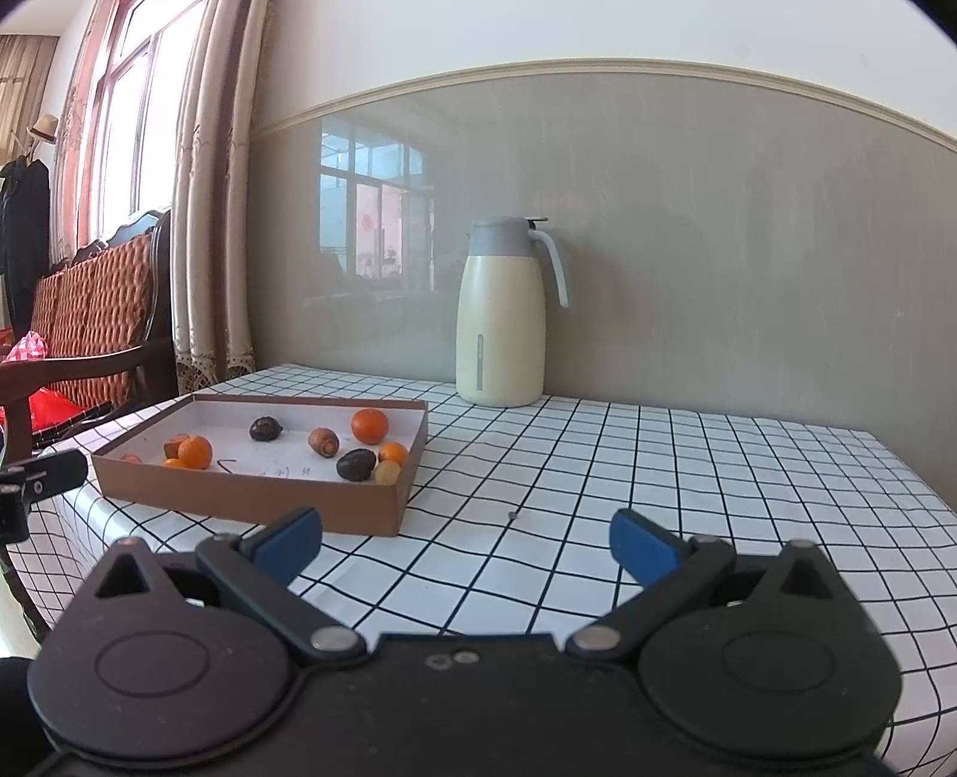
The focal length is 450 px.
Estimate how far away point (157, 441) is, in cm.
44.2
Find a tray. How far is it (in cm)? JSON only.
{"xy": [254, 481], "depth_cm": 32.4}
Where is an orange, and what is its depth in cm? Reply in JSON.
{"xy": [370, 424], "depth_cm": 49.7}
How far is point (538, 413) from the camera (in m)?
0.629
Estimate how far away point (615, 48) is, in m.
0.534
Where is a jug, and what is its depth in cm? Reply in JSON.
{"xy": [500, 335], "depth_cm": 61.5}
